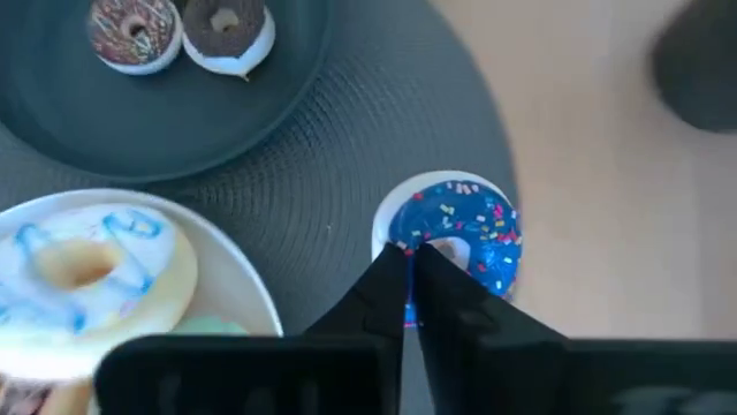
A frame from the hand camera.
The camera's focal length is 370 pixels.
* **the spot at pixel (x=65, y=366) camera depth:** 13.7 centimetres
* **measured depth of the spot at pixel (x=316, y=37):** 20.6 centimetres
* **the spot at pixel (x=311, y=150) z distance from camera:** 21.7 centimetres
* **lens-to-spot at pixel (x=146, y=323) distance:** 15.1 centimetres
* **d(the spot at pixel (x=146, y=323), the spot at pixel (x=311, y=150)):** 11.9 centimetres
